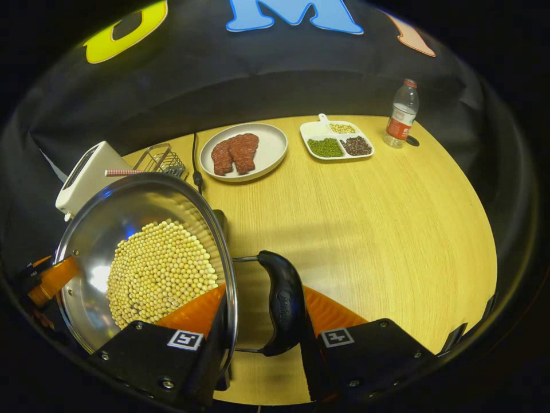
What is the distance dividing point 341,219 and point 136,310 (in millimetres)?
326

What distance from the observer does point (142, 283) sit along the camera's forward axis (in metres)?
0.148

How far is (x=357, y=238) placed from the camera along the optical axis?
0.269 m

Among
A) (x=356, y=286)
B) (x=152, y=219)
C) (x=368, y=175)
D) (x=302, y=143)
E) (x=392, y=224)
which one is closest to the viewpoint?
(x=152, y=219)

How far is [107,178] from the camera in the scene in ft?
0.964

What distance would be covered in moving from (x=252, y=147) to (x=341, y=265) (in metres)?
0.326

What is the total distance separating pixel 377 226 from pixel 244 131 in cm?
39.8

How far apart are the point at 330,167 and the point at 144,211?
339 millimetres

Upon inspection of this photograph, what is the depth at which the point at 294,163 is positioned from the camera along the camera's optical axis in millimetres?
378

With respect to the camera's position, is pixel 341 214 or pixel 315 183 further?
pixel 315 183

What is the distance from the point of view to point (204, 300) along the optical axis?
10.0 centimetres

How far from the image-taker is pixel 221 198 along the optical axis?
347 millimetres

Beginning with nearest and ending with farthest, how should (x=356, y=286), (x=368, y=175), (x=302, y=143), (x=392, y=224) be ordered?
(x=356, y=286) < (x=392, y=224) < (x=368, y=175) < (x=302, y=143)

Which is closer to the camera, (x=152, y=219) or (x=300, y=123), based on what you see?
(x=152, y=219)

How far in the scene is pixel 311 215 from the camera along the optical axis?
0.996 feet

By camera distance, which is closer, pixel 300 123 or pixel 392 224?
pixel 392 224

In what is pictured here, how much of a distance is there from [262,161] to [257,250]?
0.708 feet

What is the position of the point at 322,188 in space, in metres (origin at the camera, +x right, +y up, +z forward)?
(0.089, 0.038, 0.333)

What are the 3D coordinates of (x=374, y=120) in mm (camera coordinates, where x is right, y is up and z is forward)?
(317, 304, 457)

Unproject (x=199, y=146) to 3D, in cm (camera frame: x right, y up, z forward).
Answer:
(-20.7, 19.1, 45.6)

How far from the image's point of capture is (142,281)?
0.149m

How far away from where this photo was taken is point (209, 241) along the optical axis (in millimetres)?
161

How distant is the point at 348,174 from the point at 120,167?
0.543 metres
